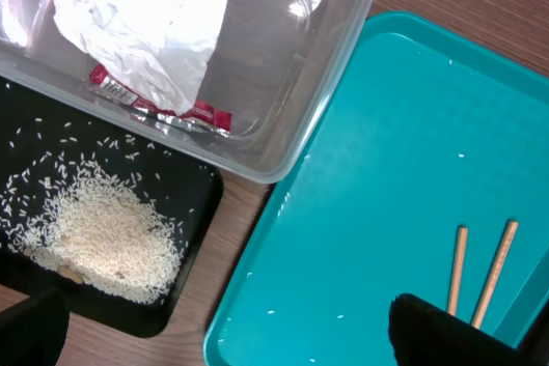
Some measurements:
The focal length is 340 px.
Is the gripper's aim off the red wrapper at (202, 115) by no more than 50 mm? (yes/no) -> Yes.
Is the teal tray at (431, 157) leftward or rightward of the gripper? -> Right.
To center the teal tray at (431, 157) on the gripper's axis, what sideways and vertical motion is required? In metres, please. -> Right 0.20 m and down 0.05 m.
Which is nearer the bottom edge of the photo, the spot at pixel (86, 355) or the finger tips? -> The spot at pixel (86, 355).
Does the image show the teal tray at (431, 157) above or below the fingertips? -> Above.
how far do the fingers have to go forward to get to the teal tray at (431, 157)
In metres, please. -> 0.24 m.
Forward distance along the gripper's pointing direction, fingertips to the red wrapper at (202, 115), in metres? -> 0.21 m.
